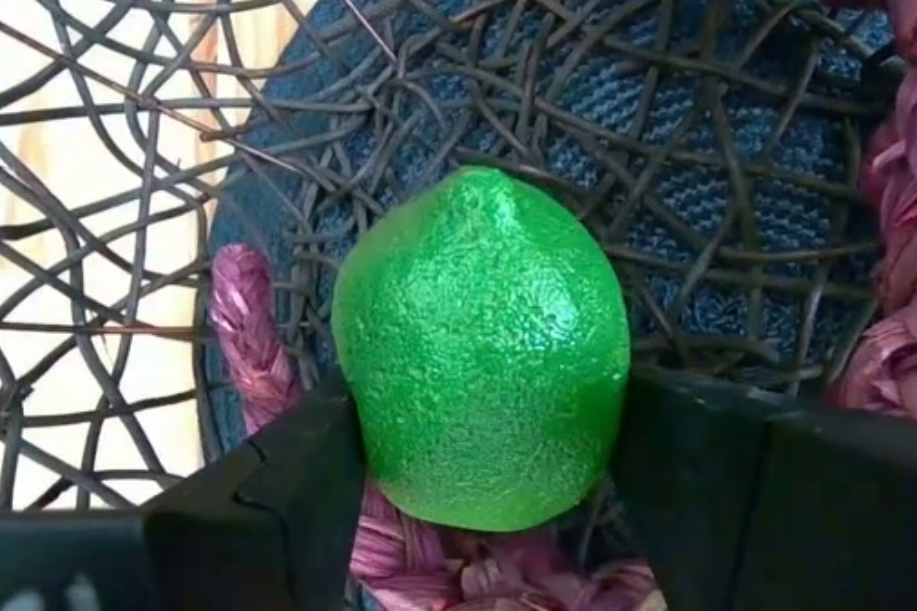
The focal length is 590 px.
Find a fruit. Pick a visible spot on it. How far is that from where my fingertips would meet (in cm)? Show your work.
Where the fingertips would meet: at (482, 385), depth ≈ 10.9 cm
Fruit: at (481, 323), depth ≈ 8.4 cm
Ahead = object depth - fingertip depth = 8.4 - 10.9 = -2.5 cm
Right of the fingertips ≈ -0.3 cm
Down from the fingertips ≈ -1.3 cm
Straight-line distance = sqrt(ahead^2 + right^2 + down^2) = sqrt((-2.5)^2 + (-0.3)^2 + (-1.3)^2) = 2.8 cm
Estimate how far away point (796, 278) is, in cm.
16.3
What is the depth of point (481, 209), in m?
0.087
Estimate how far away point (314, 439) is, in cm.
7.2
